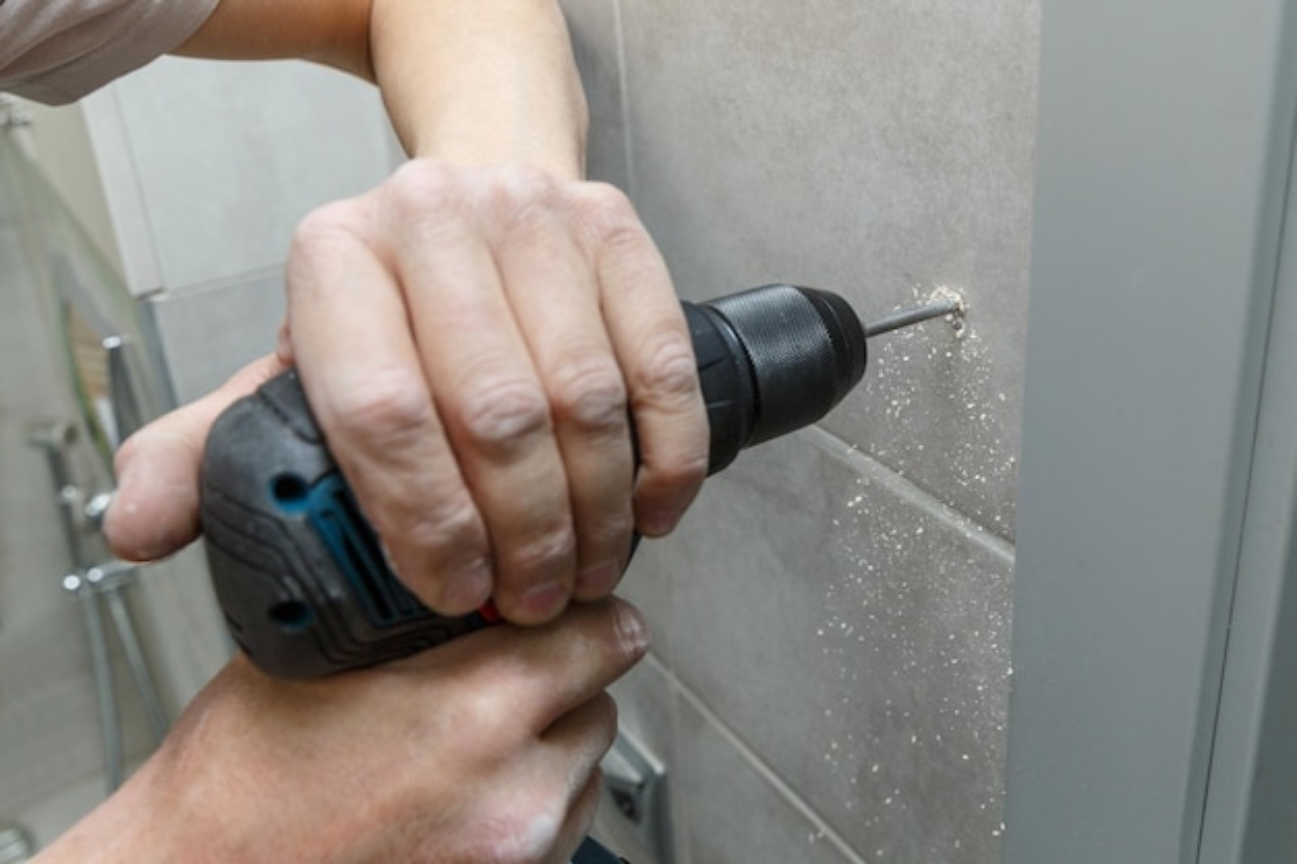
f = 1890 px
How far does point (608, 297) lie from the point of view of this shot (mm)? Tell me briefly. I'd estimate 509 mm.
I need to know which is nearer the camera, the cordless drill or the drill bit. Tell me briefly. Closer: the cordless drill
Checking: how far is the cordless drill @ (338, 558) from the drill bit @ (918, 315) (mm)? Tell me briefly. About 206 mm, straight-line.
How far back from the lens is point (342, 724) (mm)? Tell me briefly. Maybe 529 mm.
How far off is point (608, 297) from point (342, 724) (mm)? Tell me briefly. Close to 141 mm.
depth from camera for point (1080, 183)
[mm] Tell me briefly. Maybe 515 mm.
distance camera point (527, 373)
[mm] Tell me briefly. Its depth is about 480 mm.
